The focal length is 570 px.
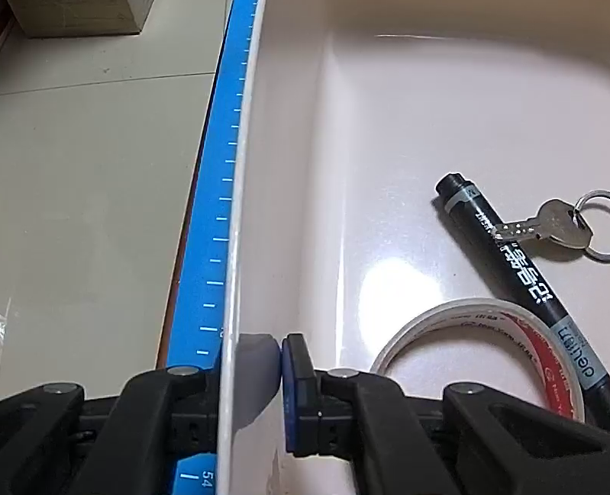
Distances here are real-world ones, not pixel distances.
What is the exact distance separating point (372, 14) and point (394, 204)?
10.3cm

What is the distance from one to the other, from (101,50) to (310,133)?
2.652ft

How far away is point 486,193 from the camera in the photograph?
243mm

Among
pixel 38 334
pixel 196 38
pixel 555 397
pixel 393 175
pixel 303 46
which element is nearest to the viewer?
pixel 555 397

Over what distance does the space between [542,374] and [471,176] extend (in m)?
0.094

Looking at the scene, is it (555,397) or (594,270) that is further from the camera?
(594,270)

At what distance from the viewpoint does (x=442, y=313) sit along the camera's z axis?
8.09 inches

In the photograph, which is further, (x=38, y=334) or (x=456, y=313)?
(x=38, y=334)

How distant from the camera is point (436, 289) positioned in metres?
0.224

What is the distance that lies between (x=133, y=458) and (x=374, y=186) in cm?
18.9

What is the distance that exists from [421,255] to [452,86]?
0.309ft

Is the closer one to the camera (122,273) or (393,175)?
(393,175)

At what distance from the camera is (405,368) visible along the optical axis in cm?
21.0

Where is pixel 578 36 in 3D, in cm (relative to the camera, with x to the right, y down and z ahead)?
(15.0, -11.1, 26.8)

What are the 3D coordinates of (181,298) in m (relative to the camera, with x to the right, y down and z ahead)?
(-0.048, 0.020, 0.219)

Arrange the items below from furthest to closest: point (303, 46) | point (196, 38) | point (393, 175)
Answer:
1. point (196, 38)
2. point (393, 175)
3. point (303, 46)

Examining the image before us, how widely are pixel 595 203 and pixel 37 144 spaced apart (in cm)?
81.6

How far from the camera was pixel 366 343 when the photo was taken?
0.216 meters

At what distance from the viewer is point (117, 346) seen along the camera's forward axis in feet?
2.254

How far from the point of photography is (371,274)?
22.7cm

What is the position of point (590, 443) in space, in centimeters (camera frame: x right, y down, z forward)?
(4.1, 2.8, 7.0)

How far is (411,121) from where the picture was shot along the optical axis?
0.260 meters

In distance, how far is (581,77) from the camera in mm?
271
